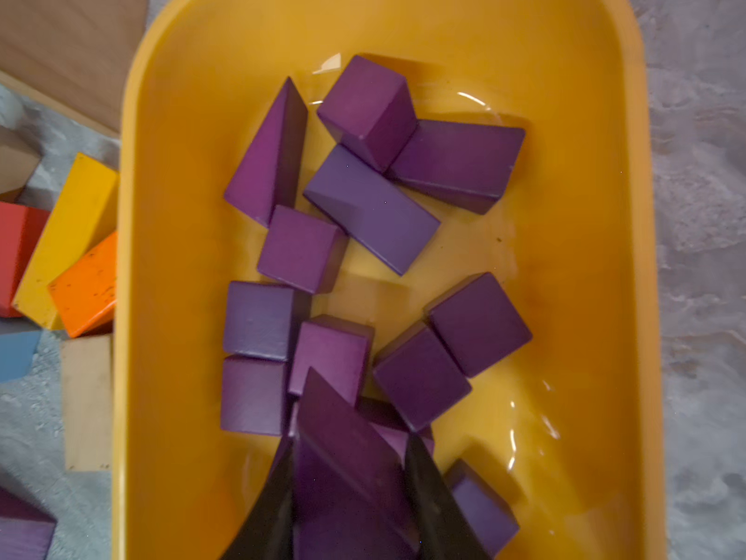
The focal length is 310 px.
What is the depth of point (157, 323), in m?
0.117
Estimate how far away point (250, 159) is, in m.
0.139
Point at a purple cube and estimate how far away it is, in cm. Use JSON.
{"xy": [475, 319], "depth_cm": 12.2}
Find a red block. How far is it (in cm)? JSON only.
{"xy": [12, 222], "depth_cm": 17.9}
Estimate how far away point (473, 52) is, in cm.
12.9
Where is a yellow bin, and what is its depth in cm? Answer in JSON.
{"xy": [556, 426], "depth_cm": 12.2}
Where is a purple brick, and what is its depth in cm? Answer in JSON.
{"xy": [264, 181], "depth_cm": 13.8}
